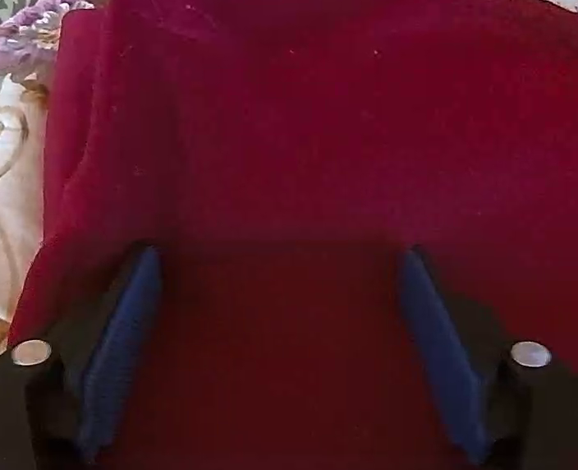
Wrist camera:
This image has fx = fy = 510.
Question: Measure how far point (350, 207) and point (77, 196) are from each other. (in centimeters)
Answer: 7.9cm

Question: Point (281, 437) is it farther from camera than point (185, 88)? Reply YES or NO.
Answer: NO

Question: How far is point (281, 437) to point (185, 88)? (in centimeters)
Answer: 10.8cm

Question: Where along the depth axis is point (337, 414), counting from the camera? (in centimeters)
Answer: 12.1cm

